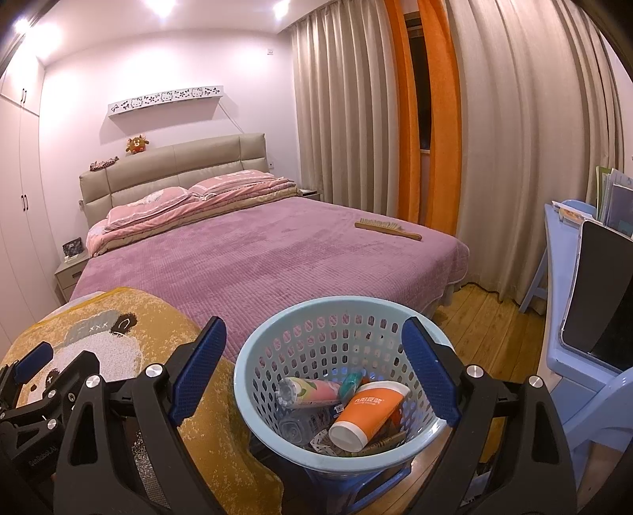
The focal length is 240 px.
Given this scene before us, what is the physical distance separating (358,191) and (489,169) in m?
1.24

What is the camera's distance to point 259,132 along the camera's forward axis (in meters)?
2.45

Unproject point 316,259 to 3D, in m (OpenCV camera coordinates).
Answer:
(-0.001, 0.007, 0.917)

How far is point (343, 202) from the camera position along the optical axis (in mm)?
2392

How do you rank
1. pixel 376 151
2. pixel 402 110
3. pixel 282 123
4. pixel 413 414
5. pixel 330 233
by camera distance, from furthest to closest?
pixel 282 123, pixel 376 151, pixel 402 110, pixel 330 233, pixel 413 414

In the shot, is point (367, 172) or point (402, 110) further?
point (367, 172)

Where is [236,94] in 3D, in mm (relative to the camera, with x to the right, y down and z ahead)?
(-875, -1774, 2112)

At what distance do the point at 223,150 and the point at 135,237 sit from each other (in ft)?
4.17

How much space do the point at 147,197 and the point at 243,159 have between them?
43.59 inches

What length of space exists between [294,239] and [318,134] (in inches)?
69.15

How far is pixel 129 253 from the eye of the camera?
43.68 inches

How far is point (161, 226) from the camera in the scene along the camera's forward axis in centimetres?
140.5

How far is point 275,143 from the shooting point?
8.511ft

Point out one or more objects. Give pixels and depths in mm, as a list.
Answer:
- trash basket (253, 400): 232 mm

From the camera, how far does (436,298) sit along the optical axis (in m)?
1.02

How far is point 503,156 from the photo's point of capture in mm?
1109

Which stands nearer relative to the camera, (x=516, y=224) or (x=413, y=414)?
(x=413, y=414)

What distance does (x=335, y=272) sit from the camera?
81.8 centimetres
